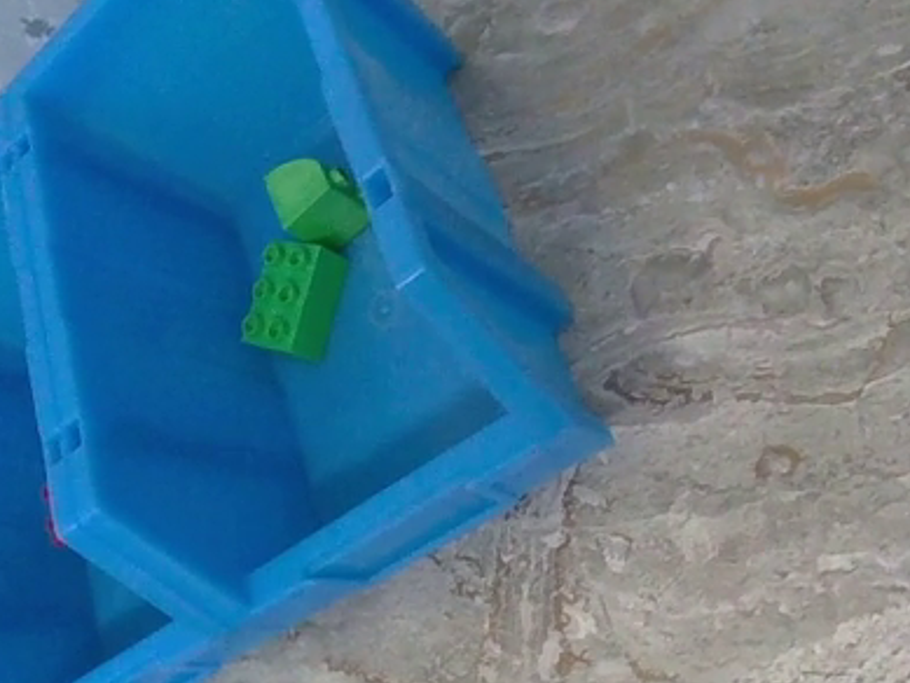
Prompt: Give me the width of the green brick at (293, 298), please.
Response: 3.8 cm

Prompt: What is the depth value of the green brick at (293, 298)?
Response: 38.7 cm

